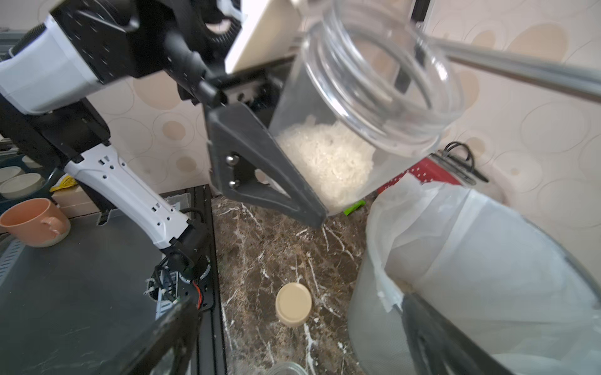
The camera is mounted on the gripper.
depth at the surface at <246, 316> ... 0.460 m
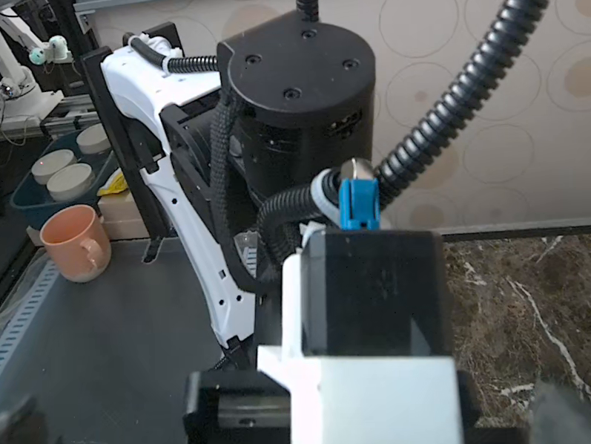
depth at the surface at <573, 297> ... 0.693 m
